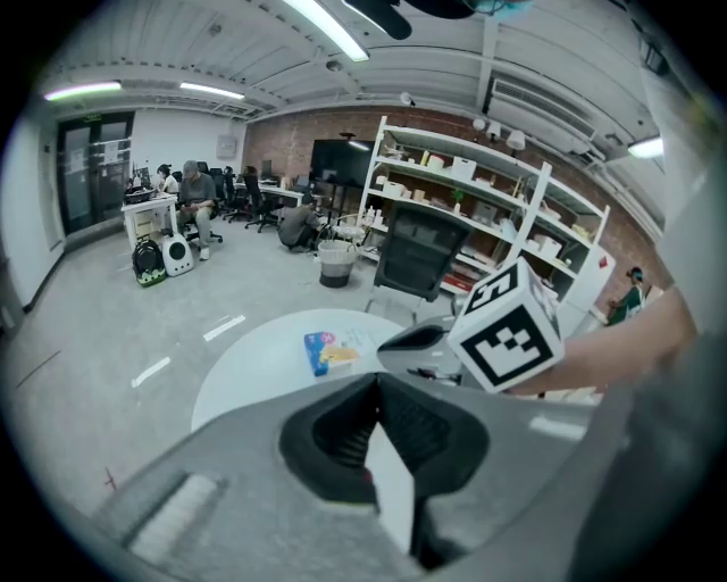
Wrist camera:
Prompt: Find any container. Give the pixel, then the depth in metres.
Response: column 331, row 350, 0.32 meters

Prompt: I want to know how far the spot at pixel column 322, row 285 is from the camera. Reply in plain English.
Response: It's 1.71 meters away.

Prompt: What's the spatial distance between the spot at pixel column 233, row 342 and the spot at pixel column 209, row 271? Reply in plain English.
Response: It comes to 1.06 meters.

